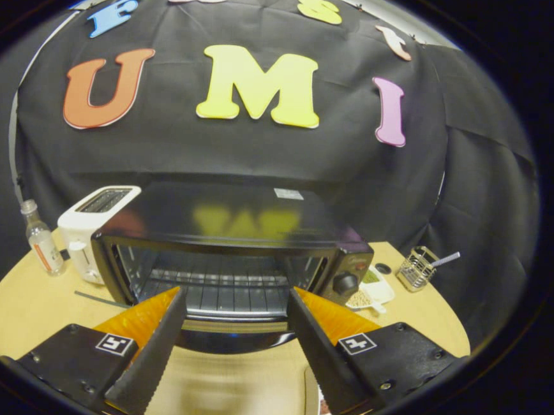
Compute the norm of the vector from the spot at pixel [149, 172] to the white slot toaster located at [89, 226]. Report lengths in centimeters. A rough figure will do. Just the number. 33
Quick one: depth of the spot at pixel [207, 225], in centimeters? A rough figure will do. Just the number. 20
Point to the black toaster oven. [232, 220]
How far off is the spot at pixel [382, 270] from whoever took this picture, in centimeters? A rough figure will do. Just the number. 45
